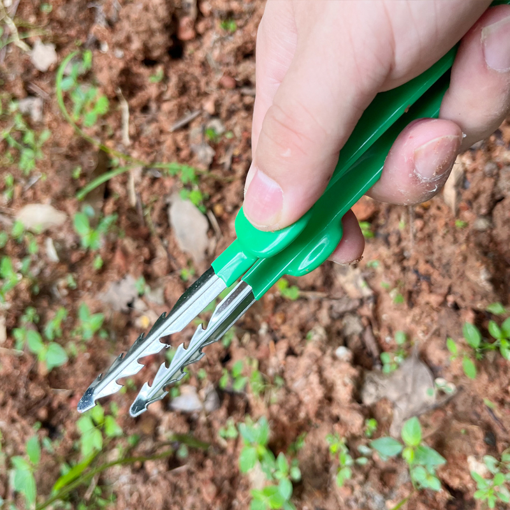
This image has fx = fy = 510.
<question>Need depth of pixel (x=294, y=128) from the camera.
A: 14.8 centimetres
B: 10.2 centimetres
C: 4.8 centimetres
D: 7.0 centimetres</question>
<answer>A</answer>
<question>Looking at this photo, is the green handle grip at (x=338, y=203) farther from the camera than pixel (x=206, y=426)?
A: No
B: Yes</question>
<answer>A</answer>
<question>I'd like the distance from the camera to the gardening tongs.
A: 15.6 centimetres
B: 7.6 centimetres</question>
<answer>A</answer>
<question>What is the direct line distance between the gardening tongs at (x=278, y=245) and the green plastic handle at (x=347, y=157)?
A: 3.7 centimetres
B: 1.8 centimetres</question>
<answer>A</answer>
